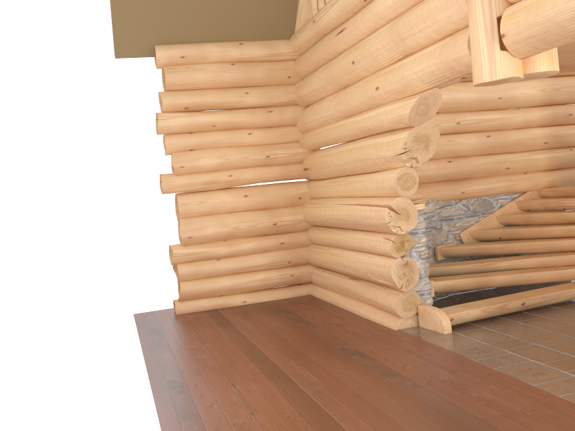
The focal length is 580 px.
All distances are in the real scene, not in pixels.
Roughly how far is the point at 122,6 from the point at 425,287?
6025 millimetres

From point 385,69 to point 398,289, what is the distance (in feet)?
8.81

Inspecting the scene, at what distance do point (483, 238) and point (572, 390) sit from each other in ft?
14.1

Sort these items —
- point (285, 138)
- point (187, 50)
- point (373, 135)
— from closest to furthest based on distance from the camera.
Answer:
point (373, 135) < point (187, 50) < point (285, 138)

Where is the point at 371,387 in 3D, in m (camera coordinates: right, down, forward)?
(0.76, 1.56, 5.32)

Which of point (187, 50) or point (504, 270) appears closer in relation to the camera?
point (504, 270)

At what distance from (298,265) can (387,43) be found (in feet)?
15.0

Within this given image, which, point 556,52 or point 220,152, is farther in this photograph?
point 220,152

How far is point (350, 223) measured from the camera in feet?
26.8

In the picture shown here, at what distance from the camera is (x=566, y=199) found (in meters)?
8.59

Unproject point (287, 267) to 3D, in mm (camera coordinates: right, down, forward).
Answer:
(-7, 902, 10085)

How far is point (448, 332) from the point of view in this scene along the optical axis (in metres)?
6.82

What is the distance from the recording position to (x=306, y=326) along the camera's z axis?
786cm

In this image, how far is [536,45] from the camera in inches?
182

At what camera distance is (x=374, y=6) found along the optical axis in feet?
22.9

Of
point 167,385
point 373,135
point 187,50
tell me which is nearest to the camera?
point 167,385

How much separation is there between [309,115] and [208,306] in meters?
3.54

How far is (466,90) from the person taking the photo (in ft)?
28.8

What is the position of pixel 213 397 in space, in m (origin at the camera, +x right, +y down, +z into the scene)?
(-0.69, 1.70, 5.43)

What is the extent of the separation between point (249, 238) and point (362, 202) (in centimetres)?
266

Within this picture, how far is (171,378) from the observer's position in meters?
6.13

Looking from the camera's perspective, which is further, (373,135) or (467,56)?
(373,135)

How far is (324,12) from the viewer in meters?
8.38
